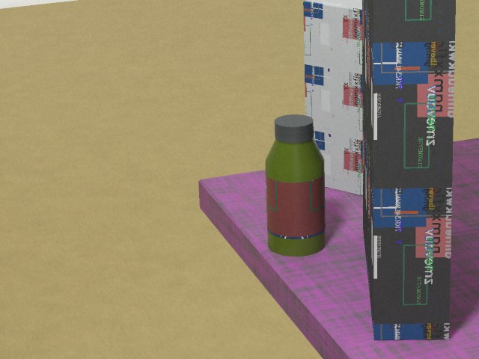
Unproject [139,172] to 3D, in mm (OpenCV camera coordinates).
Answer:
(-254, -18, 3647)

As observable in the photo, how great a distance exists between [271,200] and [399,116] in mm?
213

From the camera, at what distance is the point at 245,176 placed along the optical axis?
1.292 meters

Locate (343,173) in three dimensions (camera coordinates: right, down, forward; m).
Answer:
(0.090, -0.005, 1.242)

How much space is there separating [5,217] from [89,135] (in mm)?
584

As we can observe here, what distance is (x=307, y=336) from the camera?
41.41 inches

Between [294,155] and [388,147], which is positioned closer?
[388,147]

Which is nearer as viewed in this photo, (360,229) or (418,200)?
(418,200)

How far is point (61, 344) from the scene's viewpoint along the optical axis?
2.784 metres

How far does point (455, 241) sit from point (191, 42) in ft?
12.059

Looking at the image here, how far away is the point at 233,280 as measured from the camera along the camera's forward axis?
302.9cm

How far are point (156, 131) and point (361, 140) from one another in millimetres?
2742

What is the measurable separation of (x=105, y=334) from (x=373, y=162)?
193.3 cm

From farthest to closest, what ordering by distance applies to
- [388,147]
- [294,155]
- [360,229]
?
[360,229], [294,155], [388,147]

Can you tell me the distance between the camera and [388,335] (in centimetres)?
98.7

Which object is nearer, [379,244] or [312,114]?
[379,244]

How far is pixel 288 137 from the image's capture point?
109.8 centimetres

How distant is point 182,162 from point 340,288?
264.5 cm

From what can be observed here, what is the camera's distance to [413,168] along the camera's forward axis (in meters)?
0.942

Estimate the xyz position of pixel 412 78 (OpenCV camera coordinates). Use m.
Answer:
(0.111, -0.065, 0.919)

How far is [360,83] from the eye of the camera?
1.201 m

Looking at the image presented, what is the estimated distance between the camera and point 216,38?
479.9cm

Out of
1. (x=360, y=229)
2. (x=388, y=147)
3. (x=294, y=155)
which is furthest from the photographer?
(x=360, y=229)
